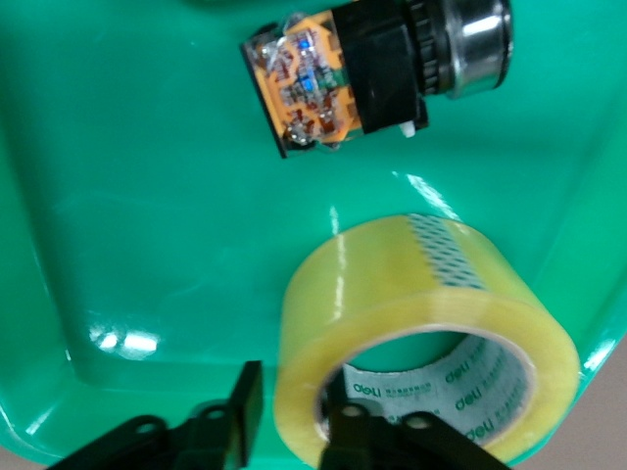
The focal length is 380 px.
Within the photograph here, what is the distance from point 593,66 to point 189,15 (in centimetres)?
12.9

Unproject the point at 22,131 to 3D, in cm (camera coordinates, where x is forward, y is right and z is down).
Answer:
(12.7, -9.9, -3.6)

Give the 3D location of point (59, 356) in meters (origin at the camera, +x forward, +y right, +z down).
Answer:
(0.175, -0.120, 0.055)

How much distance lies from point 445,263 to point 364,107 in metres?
0.058

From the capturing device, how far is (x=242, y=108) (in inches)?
4.96

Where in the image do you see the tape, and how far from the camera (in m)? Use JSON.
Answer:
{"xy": [411, 284], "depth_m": 0.118}

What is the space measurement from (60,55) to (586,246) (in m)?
0.202

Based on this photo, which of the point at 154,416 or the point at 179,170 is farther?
the point at 179,170

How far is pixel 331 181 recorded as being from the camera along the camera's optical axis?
141 mm

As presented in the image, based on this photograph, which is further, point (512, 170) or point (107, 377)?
point (107, 377)

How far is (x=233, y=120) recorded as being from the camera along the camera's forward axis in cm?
12.8

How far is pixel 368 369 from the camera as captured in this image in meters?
0.195

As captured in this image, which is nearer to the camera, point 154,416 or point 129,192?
point 154,416

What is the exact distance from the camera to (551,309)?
170mm

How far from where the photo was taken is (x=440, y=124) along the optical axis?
0.132 m

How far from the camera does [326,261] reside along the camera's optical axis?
0.480 feet

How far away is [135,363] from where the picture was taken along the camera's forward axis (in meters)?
0.188

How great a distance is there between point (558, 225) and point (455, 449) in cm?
10.6
